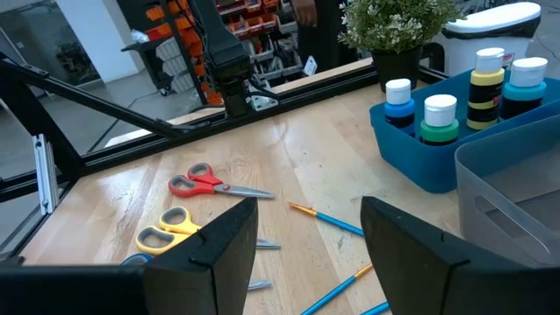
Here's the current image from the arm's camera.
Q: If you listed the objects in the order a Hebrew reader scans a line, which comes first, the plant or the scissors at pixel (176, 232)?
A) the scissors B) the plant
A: B) the plant
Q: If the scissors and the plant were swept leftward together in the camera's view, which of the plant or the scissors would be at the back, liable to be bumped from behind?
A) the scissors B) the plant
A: B) the plant
